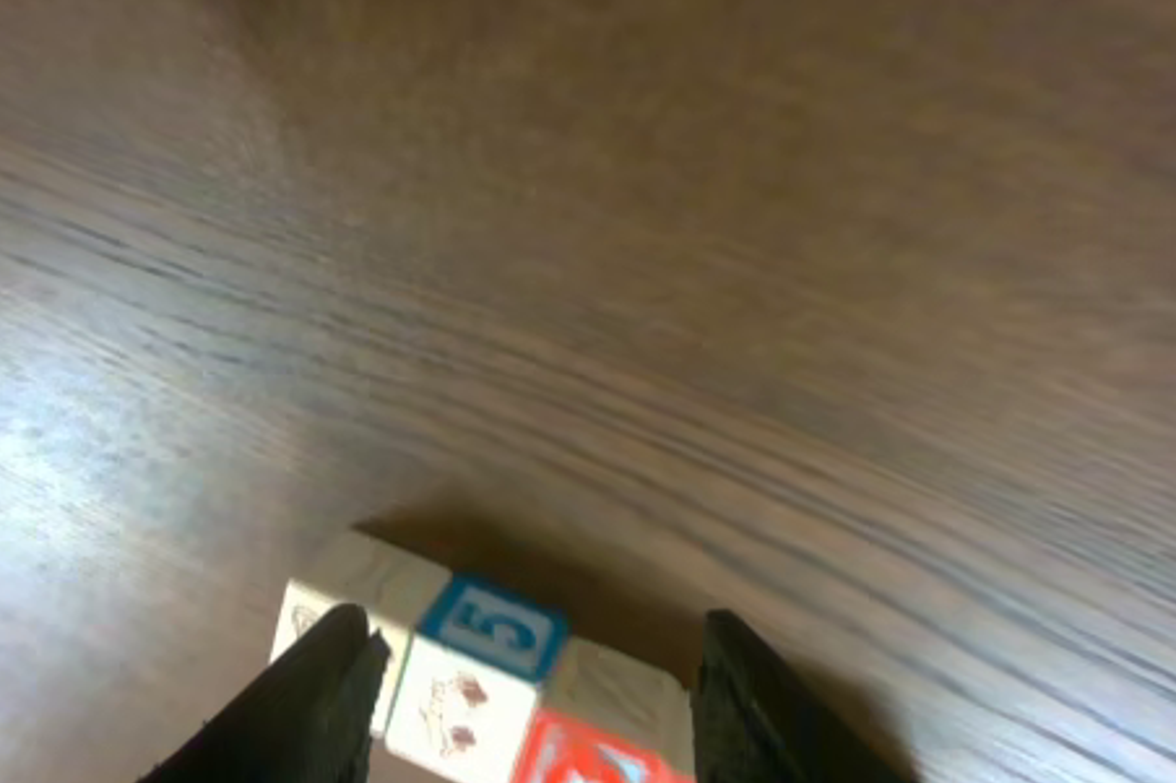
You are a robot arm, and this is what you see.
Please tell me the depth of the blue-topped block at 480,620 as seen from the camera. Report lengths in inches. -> 7.7
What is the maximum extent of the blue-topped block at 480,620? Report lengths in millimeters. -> 31
